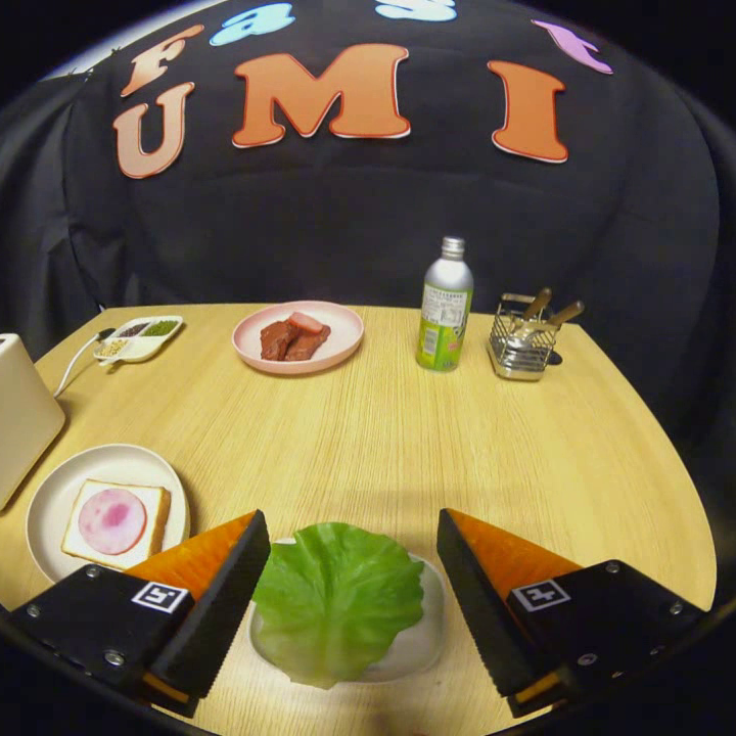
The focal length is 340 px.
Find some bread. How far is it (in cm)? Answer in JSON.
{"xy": [154, 497], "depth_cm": 23.3}
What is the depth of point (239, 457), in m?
0.321
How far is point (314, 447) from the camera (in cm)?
33.2
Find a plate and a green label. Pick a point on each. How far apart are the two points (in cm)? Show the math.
Plate: pixel (345, 323), depth: about 52.6 cm
Green label: pixel (445, 308), depth: about 36.8 cm
Gap across the image: about 12.1 cm
Depth gap = 52.6 - 36.8 = 15.8 cm
Total distance = sqrt(gap across the image^2 + depth gap^2) = sqrt(12.1^2 + 15.8^2) = 19.9 cm
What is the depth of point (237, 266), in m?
0.717
